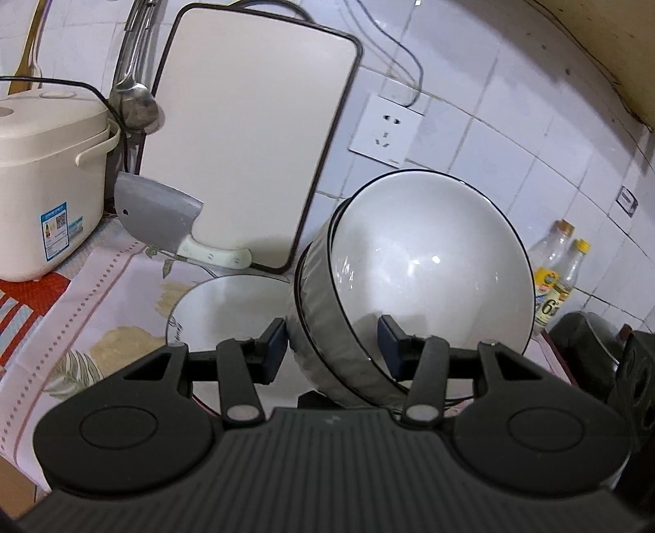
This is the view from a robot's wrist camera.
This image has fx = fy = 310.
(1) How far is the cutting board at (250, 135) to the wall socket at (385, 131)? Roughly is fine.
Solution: 20 centimeters.
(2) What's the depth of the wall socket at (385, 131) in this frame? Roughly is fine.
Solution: 43 centimeters.
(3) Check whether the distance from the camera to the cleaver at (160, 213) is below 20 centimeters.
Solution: No.
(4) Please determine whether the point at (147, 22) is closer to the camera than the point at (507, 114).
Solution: Yes.
